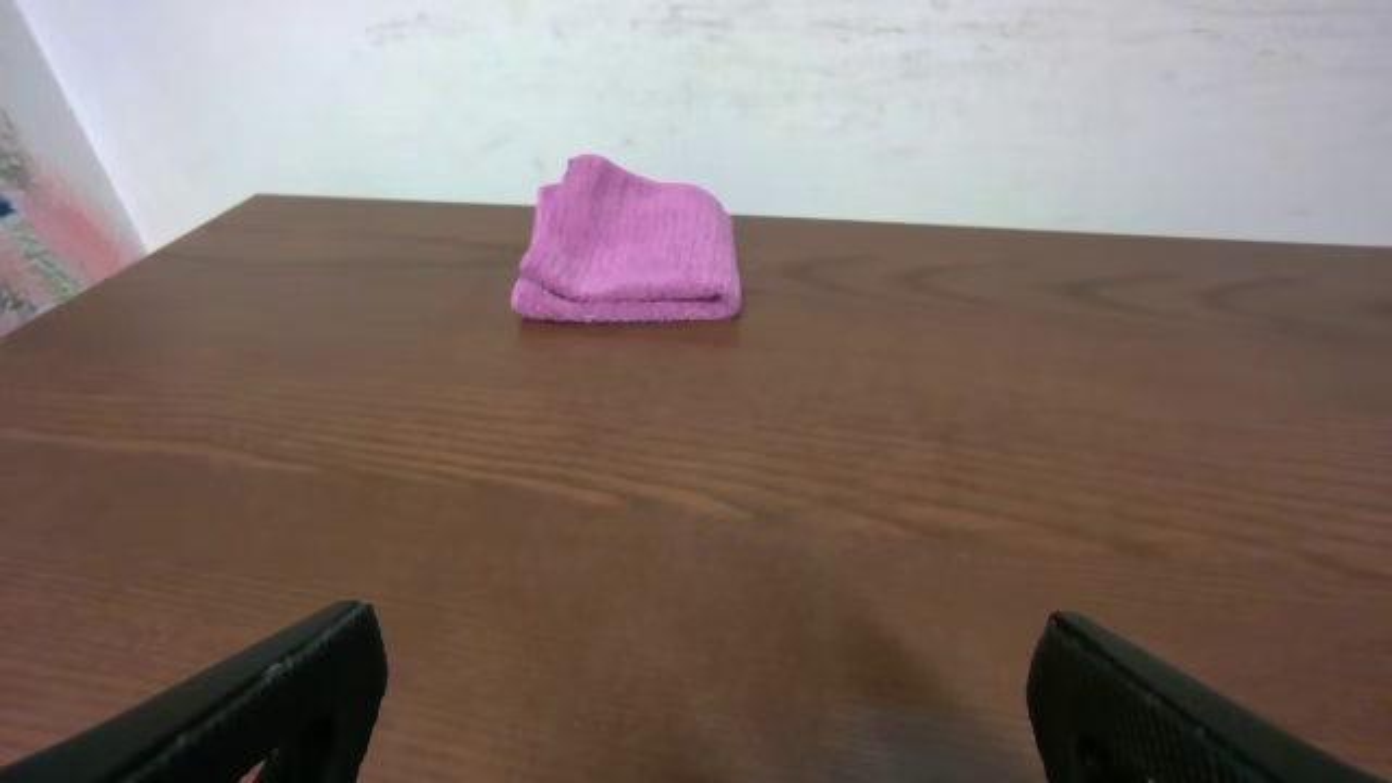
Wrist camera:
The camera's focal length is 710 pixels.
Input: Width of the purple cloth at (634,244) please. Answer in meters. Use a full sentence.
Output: Measured across, the purple cloth at (634,244) comes to 0.138 m.
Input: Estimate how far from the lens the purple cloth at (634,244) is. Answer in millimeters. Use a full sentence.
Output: The purple cloth at (634,244) sits 490 mm from the camera.
